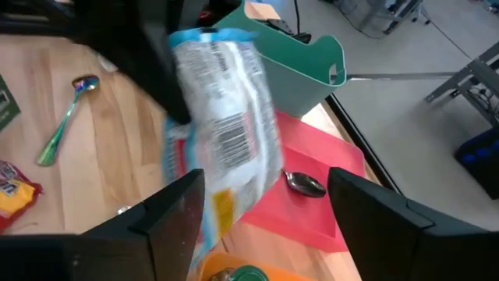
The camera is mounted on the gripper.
Prompt: Give the two-axis move, ignoring depth, that centers the gripper on the orange tray located at (221, 261).
[1] right: 2 inches / down: 7 inches
[2] left: 2 inches / down: 7 inches
[3] left: 2 inches / up: 7 inches
[4] right: 2 inches / up: 7 inches
Response: 2

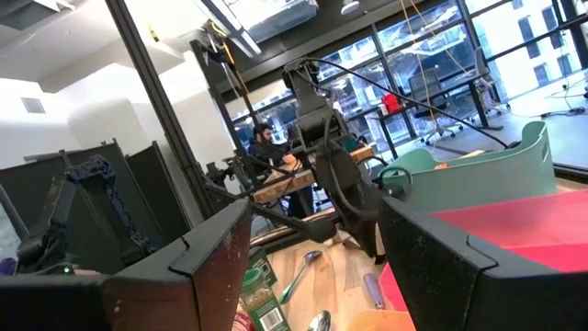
Prompt: Give the two-axis move, ignoring depth, that centers the gripper on the green-lidded jar located at (260, 304).
[1] left: 2 inches / down: 11 inches
[2] left: 2 inches / up: 11 inches
[3] right: 2 inches / down: 11 inches
[4] right: 2 inches / up: 11 inches
Response: 1

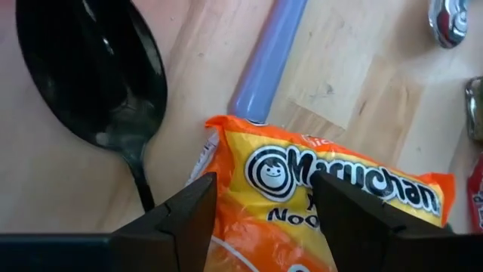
Prompt: Give the two-axis move, ignoring depth, that centers the gripper on the spoon located at (91, 52).
[1] right: 3 inches / up: 2 inches
[2] right: 3 inches / down: 2 inches
[3] left: 3 inches / up: 2 inches
[4] left: 3 inches / down: 2 inches
Response: 3

